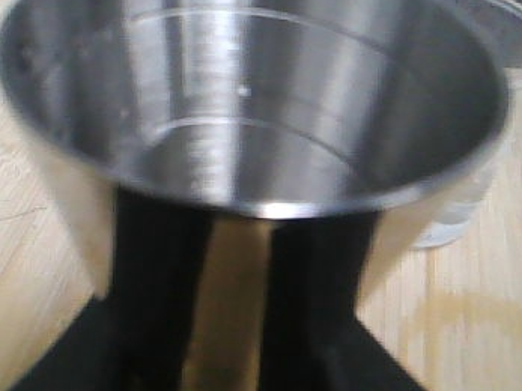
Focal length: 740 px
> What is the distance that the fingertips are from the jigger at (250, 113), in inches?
From the end effector fingertips to the jigger at (250, 113) it is 1.6 inches.
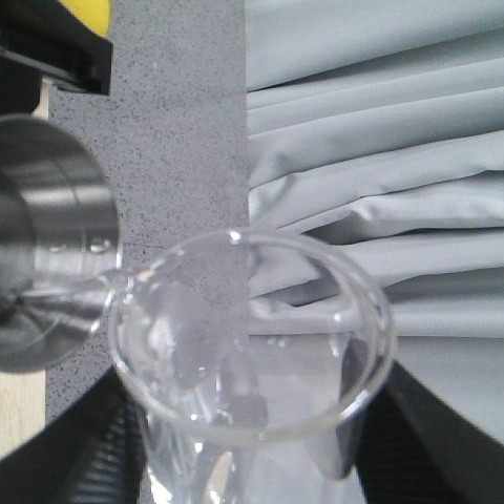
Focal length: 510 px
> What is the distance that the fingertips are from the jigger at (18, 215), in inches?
From the end effector fingertips to the jigger at (18, 215) it is 2.5 inches.
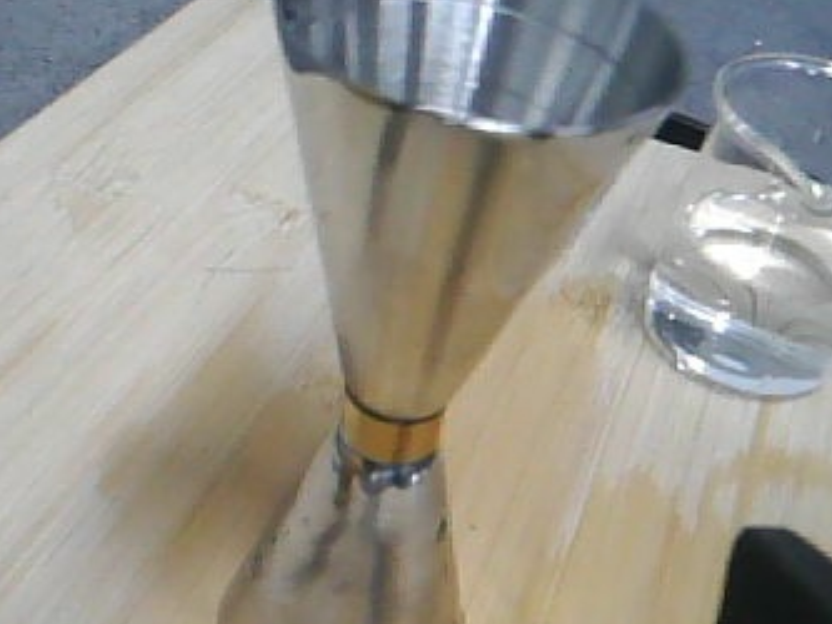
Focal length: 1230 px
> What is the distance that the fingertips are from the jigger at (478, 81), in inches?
From the end effector fingertips to the jigger at (478, 81) it is 2.7 inches.
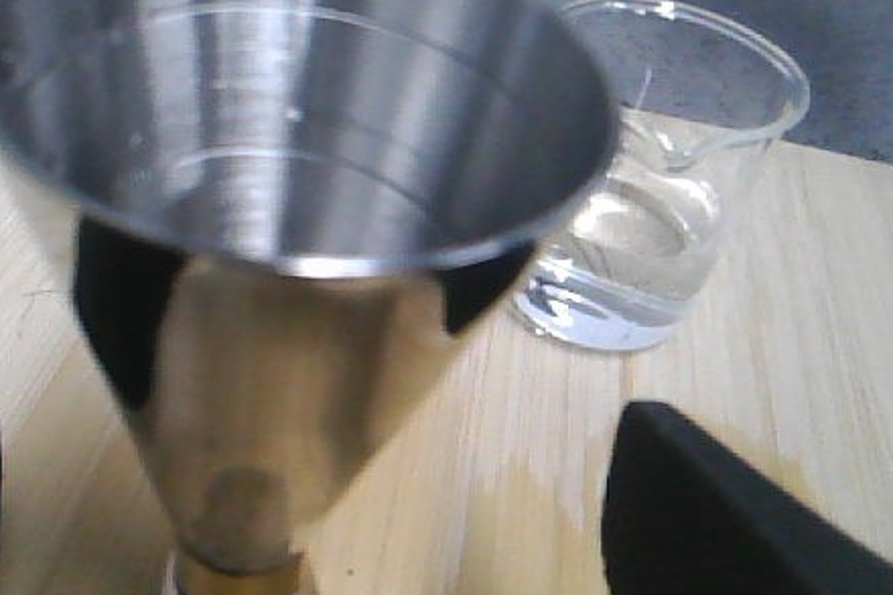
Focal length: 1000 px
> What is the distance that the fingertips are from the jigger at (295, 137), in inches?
From the end effector fingertips to the jigger at (295, 137) it is 1.7 inches.
